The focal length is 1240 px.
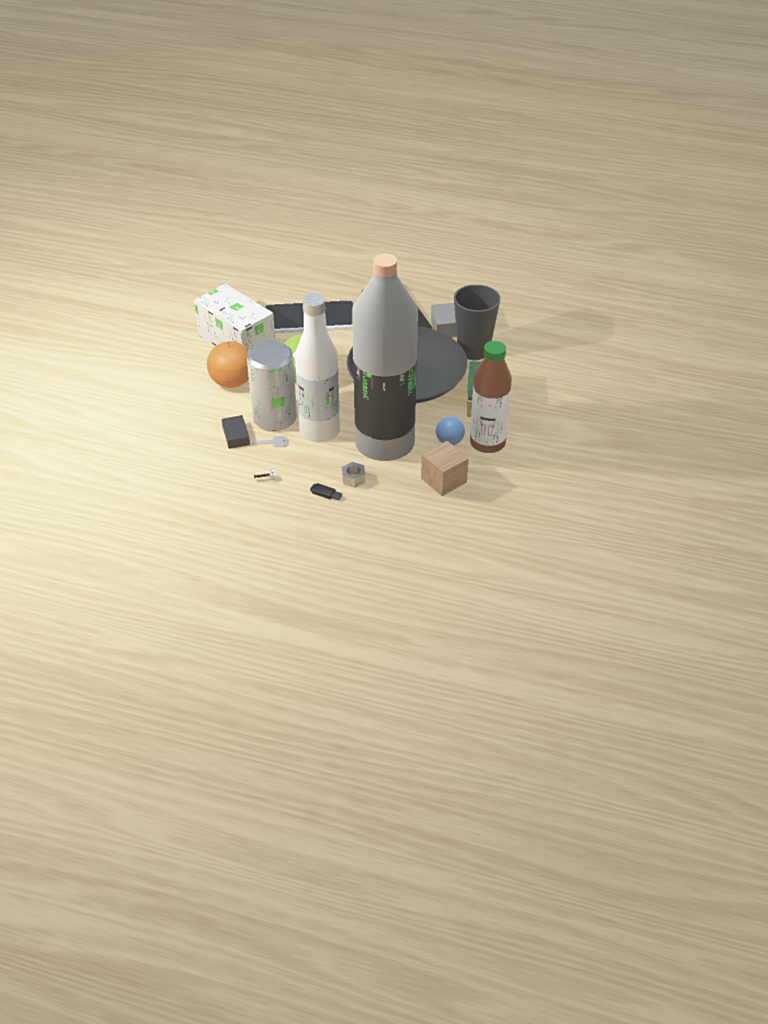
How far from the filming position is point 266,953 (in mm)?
1259

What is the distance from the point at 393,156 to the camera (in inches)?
95.19

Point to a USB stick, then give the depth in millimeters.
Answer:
[325,491], 1732 millimeters

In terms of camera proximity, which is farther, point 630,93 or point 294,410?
point 630,93

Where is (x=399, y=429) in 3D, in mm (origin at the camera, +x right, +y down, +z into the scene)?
(22, -117, 1753)

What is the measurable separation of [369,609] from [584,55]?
5.514 feet

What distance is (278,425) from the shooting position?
1824 millimetres

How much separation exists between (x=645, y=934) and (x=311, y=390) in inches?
33.69

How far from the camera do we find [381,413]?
1726mm

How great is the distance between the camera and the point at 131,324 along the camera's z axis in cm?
202.4

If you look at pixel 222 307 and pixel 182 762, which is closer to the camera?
pixel 182 762

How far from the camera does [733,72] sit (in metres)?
2.679

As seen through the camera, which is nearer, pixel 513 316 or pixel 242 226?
pixel 513 316

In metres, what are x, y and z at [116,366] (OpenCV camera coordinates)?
(-0.420, -0.229, 1.945)

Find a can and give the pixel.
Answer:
(272, 385)

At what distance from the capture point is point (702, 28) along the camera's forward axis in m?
2.839

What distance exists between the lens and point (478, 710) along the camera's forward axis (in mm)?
1475

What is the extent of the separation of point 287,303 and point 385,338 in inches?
18.22

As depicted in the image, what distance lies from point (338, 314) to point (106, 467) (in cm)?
48.6
